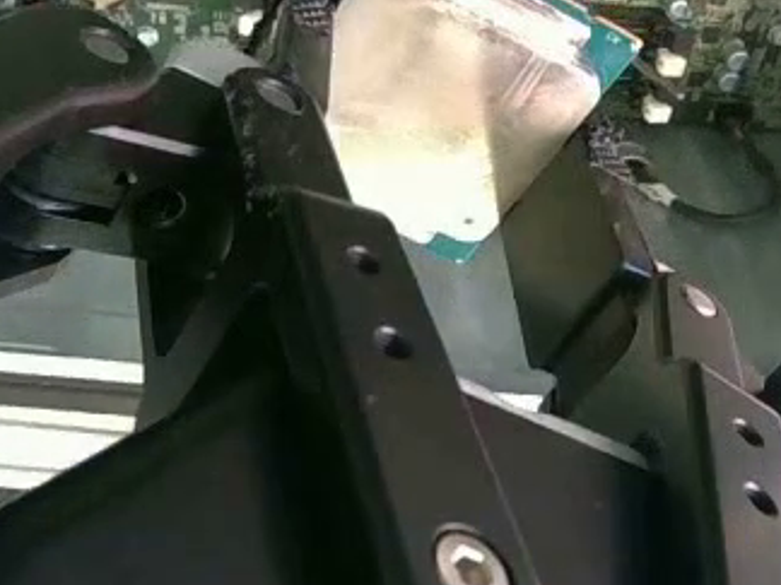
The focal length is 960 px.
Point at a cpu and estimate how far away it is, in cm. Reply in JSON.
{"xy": [464, 102], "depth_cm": 14.6}
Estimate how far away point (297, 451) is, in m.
0.073
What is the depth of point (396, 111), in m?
0.148
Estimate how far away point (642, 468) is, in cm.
9.1
